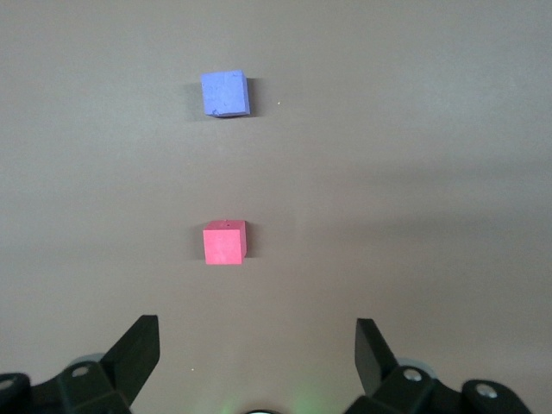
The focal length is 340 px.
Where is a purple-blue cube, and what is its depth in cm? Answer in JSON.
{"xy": [225, 88], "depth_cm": 49.0}
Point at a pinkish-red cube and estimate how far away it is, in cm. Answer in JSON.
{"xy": [225, 245], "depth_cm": 54.1}
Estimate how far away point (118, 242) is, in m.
0.61
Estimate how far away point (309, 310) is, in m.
0.62
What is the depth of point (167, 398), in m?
0.68
